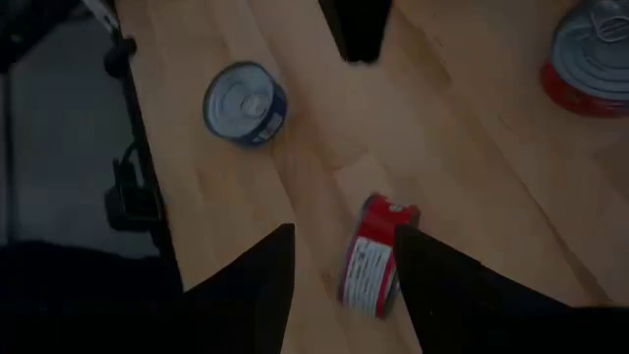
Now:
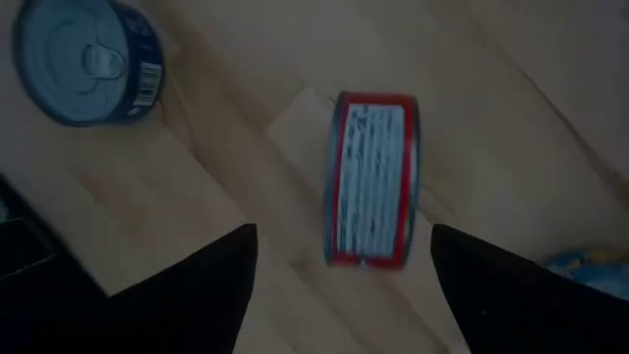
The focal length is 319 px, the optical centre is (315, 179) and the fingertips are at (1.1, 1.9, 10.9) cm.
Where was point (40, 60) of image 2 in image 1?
[218, 98]
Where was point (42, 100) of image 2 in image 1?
[208, 119]
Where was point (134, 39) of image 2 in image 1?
[276, 99]
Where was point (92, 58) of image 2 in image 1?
[247, 103]
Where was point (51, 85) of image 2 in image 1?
[217, 112]
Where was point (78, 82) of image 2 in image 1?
[233, 114]
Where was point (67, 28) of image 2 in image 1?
[239, 85]
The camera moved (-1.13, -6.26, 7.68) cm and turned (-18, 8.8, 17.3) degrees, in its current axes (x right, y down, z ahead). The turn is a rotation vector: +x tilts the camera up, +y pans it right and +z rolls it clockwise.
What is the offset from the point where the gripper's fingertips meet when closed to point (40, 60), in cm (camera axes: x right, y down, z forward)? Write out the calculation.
Same point in image 1: (218, 98)
Lens distortion: small
Without the rotation = (218, 98) rotated by (18, -8.8, -17.3) degrees = (103, 19)
Shift in x = 103 − 40 = 63 px
Pixels from centre = 103 − 315 = -212 px
Depth = (focal length × move right − pixels from centre × move ahead) / shift = (319 × (-1.13) − (-212) × 7.68) / 63 = (-360.47 − (-1628.16)) / 63 = 1267.69 / 63 = 20.1 cm
Right of the camera ≈ -17.5 cm
Down from the camera ≈ -7.6 cm
Offset = (right, down, depth) − fingertips = (-17.5, -7.6, 20.1) − (1.1, 1.9, 10.9) = (-18.6, -9.5, 9.2) cm
Is that point where the fingertips would close? no
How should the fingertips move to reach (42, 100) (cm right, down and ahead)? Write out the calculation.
Same point in image 1: (208, 119)
Lens distortion: small
Without the rotation = (208, 119) rotated by (18, -8.8, -17.3) degrees = (103, 49)
Shift in x = 103 − 42 = 61 px
Pixels from centre = 103 − 315 = -212 px
Depth = (focal length × move right − pixels from centre × move ahead) / shift = (319 × (-1.13) − (-212) × 7.68) / 61 = (-360.47 − (-1628.16)) / 61 = 1267.69 / 61 = 20.8 cm
Right of the camera ≈ -18.0 cm
Down from the camera ≈ -5.2 cm
Offset = (right, down, depth) − fingertips = (-18.0, -5.2, 20.8) − (1.1, 1.9, 10.9) = (-19.1, -7.1, 9.9) cm
Is that point where the fingertips would close? no
